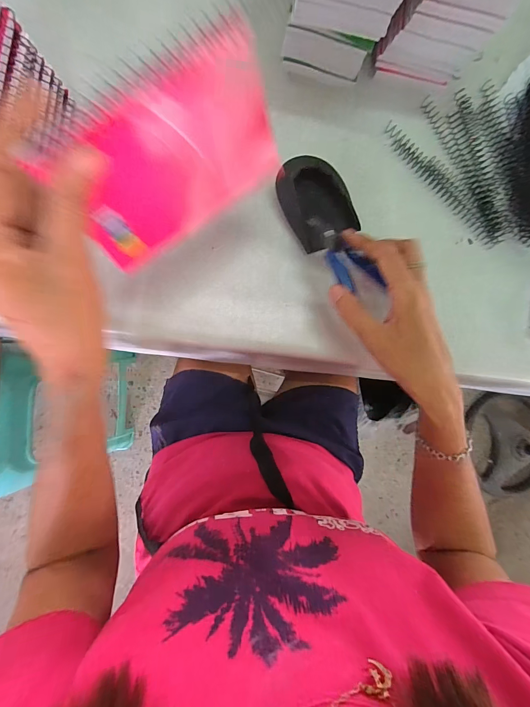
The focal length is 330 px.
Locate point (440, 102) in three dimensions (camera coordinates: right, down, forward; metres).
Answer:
(0.189, -0.269, 0.349)

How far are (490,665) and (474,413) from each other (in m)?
1.147

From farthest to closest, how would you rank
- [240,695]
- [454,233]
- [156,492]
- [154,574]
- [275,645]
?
[156,492] > [454,233] > [154,574] > [275,645] > [240,695]

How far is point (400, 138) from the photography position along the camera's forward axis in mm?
346

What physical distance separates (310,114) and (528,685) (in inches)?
18.27

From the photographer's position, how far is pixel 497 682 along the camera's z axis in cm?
17.3

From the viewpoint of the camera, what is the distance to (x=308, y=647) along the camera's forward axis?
18.9 centimetres

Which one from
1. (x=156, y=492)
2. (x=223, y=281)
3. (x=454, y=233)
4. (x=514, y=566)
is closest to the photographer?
(x=223, y=281)

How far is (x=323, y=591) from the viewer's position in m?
0.221

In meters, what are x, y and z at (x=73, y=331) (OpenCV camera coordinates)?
(-0.111, -0.013, 0.188)

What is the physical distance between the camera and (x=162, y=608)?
0.683 feet

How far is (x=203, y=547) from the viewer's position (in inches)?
9.92

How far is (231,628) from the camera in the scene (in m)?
0.200

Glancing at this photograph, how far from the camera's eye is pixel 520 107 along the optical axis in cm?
35.2

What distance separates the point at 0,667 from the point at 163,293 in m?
0.276

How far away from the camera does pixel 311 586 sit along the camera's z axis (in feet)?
0.737

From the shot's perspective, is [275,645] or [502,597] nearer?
[275,645]

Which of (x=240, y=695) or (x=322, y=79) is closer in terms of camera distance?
(x=240, y=695)

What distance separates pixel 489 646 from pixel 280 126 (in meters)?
0.443

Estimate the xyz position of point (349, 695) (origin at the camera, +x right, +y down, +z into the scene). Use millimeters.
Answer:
(41, 166, 158)

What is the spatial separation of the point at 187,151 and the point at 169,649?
28.9 centimetres

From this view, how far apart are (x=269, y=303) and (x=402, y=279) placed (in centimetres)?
12.7

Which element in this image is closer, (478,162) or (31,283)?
(31,283)
